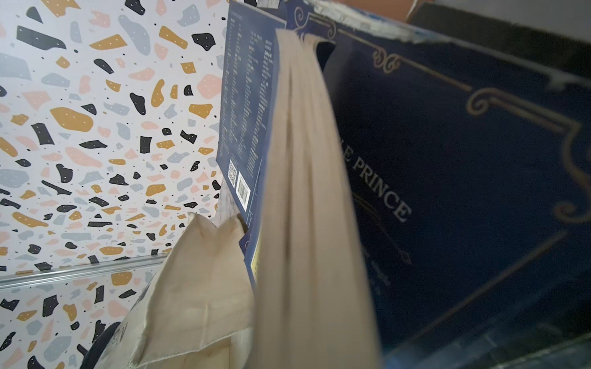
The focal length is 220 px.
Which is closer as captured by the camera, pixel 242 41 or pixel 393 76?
pixel 393 76

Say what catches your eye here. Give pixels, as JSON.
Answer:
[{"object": "books", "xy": [305, 189]}]

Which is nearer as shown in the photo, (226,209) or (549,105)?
(549,105)

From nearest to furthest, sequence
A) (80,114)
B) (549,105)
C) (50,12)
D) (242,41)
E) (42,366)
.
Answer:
1. (549,105)
2. (242,41)
3. (50,12)
4. (80,114)
5. (42,366)

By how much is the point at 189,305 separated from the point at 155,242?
2.248ft

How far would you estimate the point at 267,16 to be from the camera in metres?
0.164

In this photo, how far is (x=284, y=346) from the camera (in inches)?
2.46

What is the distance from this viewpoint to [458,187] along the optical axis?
6.4 cm

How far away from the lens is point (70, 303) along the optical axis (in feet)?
2.393

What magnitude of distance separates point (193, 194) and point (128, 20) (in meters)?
0.464

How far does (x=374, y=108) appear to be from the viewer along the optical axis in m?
0.085

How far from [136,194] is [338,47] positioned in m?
0.748

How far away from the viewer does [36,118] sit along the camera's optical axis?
441mm

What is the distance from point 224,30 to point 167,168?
1.257 feet

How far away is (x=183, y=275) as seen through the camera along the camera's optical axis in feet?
1.053

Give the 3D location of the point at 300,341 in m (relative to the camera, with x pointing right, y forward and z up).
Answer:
(0.001, 0.062, -0.040)

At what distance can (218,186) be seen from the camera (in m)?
0.750

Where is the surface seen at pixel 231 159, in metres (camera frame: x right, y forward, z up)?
(-0.078, 0.271, 0.028)
